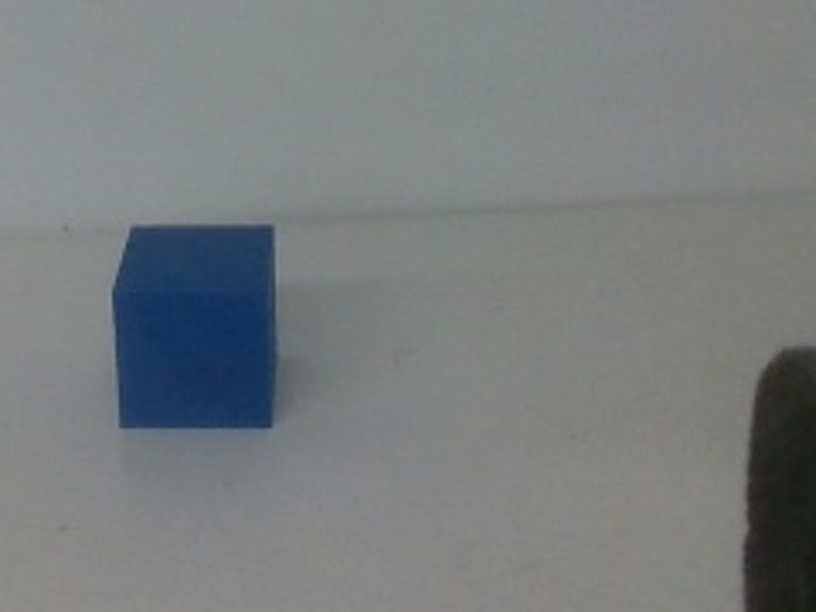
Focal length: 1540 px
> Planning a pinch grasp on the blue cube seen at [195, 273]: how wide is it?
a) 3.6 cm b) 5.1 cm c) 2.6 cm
b)
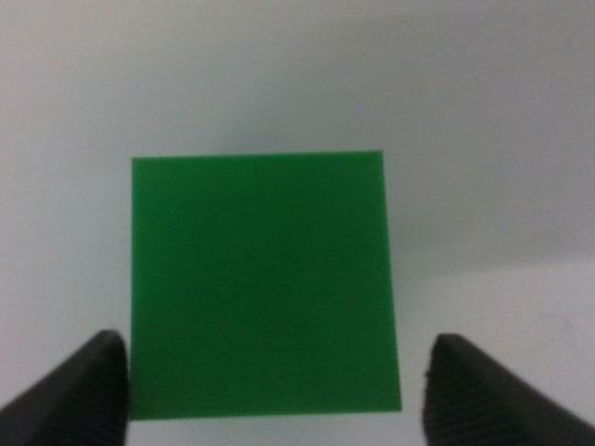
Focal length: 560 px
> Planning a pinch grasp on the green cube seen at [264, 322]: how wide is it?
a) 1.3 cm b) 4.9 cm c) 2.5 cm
b)
